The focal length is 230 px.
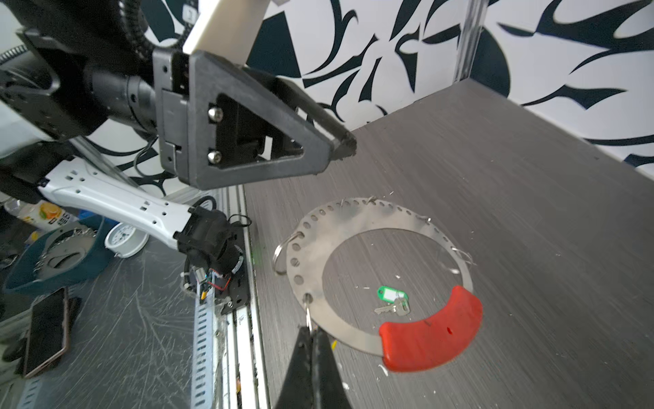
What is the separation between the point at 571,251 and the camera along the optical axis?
355 millimetres

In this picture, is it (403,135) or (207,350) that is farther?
(403,135)

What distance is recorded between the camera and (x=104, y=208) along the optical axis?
360 mm

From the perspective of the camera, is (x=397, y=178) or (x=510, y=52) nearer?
(x=397, y=178)

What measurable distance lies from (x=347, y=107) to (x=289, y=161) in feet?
2.052

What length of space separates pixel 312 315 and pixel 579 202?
54.7 centimetres

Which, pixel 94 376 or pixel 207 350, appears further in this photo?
pixel 94 376

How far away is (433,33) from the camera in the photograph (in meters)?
0.614

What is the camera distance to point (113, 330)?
48.3cm

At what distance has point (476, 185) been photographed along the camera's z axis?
46.0 centimetres

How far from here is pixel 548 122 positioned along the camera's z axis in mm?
505

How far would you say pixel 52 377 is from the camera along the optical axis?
18.02 inches

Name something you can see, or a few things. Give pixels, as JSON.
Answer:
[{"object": "small silver split ring", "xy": [308, 319]}, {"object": "red plastic sleeve", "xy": [432, 340]}]

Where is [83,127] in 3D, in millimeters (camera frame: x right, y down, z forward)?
(-183, -59, 184)

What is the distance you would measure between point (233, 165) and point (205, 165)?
16mm

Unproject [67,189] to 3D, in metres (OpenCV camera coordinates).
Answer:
(-0.361, -0.024, 0.339)

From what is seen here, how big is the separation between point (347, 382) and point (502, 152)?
0.601 m

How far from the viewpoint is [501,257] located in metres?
0.375
